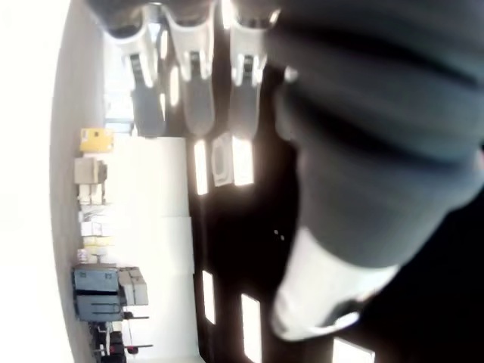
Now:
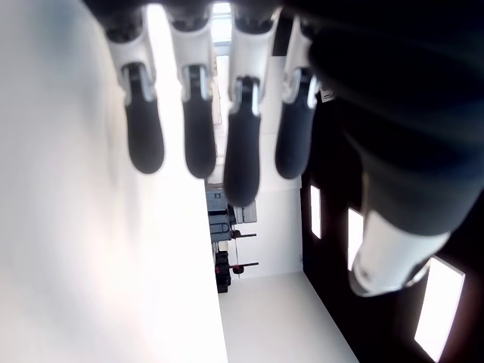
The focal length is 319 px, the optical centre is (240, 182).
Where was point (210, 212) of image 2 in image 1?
[99, 292]
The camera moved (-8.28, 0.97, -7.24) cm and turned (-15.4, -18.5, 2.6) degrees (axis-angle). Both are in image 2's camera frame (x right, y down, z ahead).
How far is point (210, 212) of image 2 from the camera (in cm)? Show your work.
In image 1: (99, 292)
Lens distortion: too large to triangulate
Depth by eye ≈ 534.6 cm
